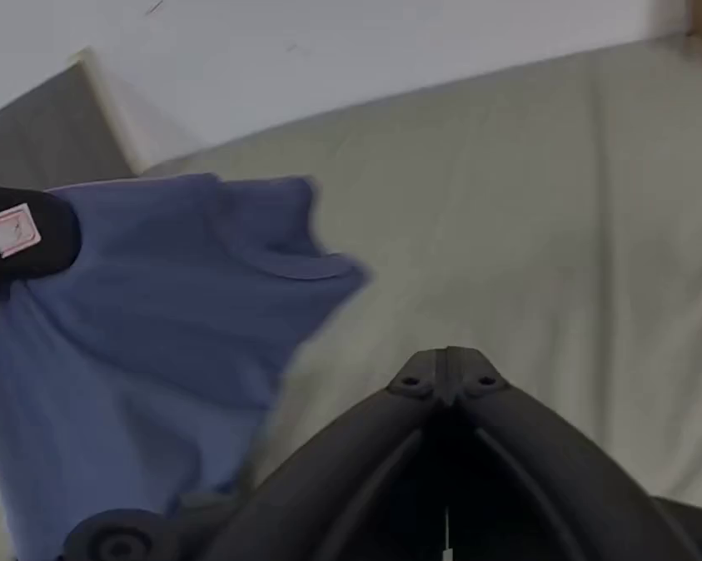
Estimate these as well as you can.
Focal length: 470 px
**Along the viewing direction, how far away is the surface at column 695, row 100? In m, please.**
0.569 m, roughly.

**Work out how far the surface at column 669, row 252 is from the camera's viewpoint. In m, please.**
0.403 m, roughly.

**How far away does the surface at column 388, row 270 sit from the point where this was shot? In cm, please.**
About 55.8 cm from the camera.

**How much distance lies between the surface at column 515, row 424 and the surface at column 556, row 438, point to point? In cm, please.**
0.8 cm

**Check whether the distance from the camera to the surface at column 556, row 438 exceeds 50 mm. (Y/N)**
Y

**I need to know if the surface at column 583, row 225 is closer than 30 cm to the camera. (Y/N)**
N

